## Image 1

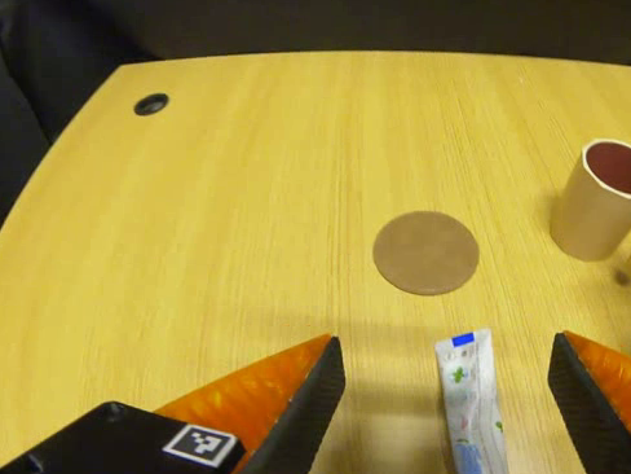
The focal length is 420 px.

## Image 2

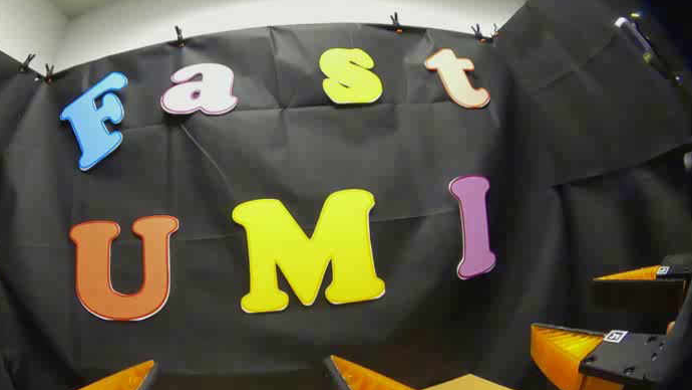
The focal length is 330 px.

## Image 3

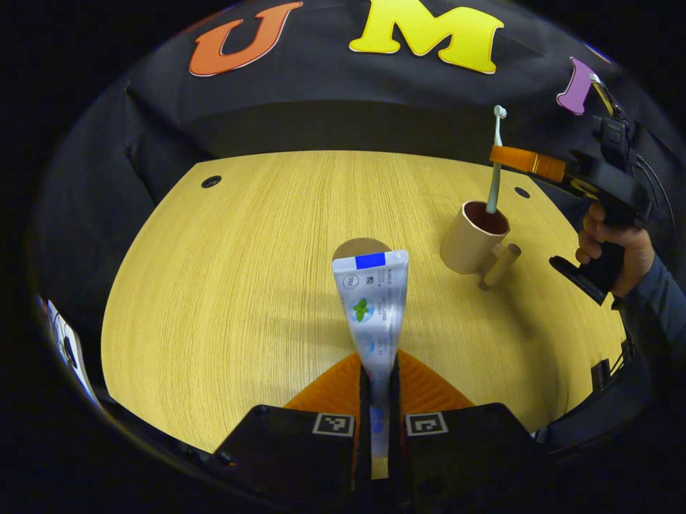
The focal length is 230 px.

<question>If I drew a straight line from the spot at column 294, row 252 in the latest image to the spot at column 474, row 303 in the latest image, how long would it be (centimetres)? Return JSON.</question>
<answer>{"value_cm": 28.1}</answer>
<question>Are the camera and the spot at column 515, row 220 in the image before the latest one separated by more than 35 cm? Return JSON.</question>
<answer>{"value": true}</answer>
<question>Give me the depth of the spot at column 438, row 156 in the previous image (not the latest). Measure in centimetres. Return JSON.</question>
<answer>{"value_cm": 84.2}</answer>
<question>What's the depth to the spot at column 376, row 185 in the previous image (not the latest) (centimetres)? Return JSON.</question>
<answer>{"value_cm": 81.2}</answer>
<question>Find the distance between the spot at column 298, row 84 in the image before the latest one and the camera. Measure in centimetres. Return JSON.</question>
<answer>{"value_cm": 86.5}</answer>
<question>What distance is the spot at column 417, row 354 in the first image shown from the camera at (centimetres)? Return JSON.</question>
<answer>{"value_cm": 28.8}</answer>
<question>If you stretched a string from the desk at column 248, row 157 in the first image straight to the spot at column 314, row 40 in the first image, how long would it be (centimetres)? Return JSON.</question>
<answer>{"value_cm": 29.6}</answer>
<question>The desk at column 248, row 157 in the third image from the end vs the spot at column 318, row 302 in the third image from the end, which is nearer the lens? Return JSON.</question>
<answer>{"value": "spot at column 318, row 302 in the third image from the end"}</answer>
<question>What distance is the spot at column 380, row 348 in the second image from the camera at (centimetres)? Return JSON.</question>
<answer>{"value_cm": 71.5}</answer>
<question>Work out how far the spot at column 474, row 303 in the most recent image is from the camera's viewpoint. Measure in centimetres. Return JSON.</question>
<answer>{"value_cm": 28.1}</answer>
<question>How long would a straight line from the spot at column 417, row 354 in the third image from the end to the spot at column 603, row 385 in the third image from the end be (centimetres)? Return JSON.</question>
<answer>{"value_cm": 19.9}</answer>
